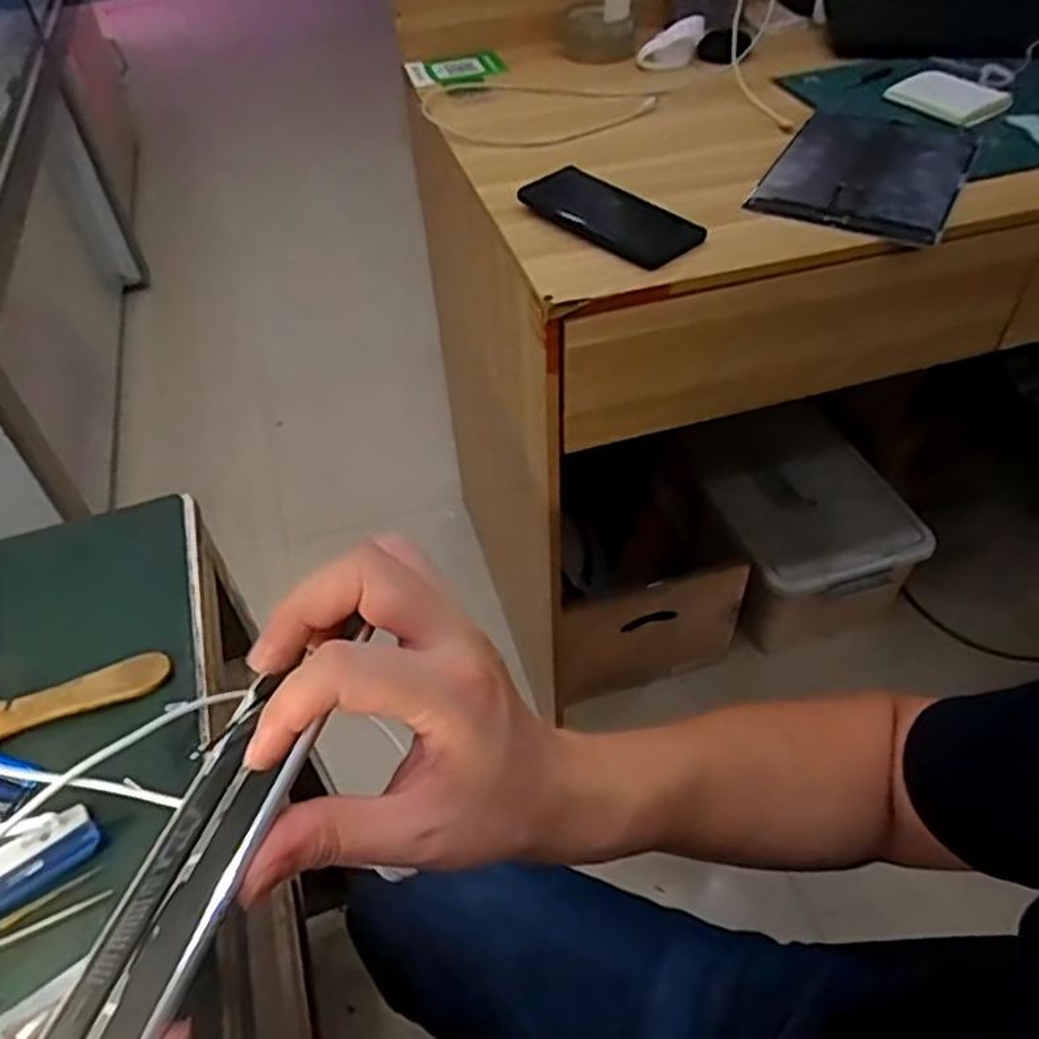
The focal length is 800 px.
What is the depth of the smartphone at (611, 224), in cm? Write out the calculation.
Opposite edges: (533, 181), (685, 254)
True size parallel to the image plane ≈ 15.3 cm
Size in the image = √((685 - 533)² + (254 - 181)²) = 169 px
Distance from the camera = focal length × true size / size in the image = 800 × 15.3 / 169 = 72.4 cm
